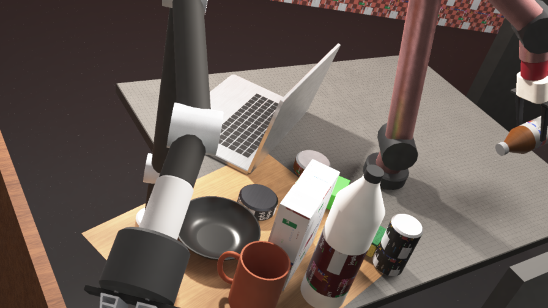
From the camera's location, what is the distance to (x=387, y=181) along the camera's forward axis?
4.786 ft

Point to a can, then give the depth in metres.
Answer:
(259, 200), 1.289 metres

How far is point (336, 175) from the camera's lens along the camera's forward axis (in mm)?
1151

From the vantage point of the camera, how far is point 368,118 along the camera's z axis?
5.632ft

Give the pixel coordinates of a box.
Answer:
(303,212)

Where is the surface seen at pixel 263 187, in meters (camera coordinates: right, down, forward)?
(-0.023, 0.073, 1.324)

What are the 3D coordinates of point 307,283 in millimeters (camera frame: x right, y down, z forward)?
(62, 242, 1140)

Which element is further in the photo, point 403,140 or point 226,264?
point 403,140

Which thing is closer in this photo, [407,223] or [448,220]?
[407,223]

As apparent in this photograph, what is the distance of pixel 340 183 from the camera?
138.6cm

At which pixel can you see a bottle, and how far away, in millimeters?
[344,241], 1035 millimeters

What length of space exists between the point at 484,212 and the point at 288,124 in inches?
20.65

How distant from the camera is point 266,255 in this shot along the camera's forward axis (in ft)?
3.633

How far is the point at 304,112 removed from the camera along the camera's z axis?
163.5 cm

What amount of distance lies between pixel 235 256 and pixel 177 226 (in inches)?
17.11

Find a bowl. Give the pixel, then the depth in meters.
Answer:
[218,227], 1.243 meters

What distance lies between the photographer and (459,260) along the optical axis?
4.397 feet

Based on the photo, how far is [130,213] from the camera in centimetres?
122.4

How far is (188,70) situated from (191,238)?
549mm

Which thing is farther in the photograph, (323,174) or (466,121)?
(466,121)

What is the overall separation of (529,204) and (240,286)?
34.82 inches
